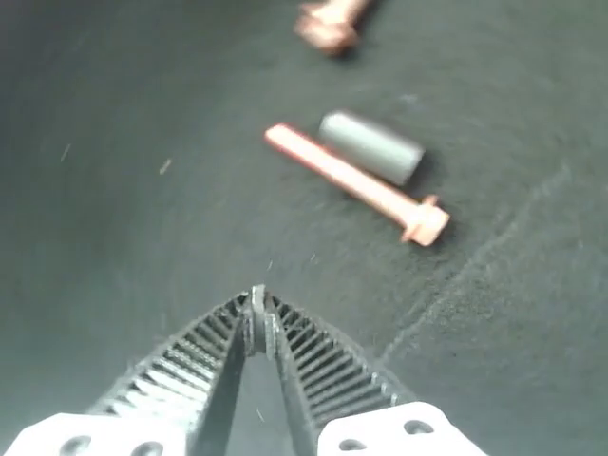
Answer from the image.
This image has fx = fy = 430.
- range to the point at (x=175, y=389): 3 inches
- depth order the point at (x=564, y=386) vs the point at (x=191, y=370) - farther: the point at (x=564, y=386)
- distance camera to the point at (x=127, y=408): 3 inches
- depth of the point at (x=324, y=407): 3 inches
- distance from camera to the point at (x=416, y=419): 3 inches
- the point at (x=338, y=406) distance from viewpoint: 3 inches
